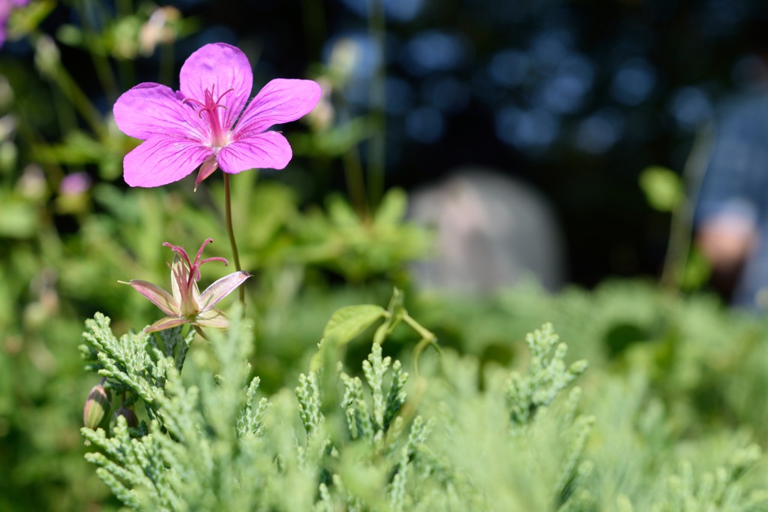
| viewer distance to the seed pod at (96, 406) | 16 centimeters |
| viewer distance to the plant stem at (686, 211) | 32 centimeters |
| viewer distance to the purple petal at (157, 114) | 16 centimeters |
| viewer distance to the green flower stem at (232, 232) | 16 centimeters |
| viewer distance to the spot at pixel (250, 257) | 27 centimeters |
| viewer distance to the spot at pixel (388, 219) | 32 centimeters |
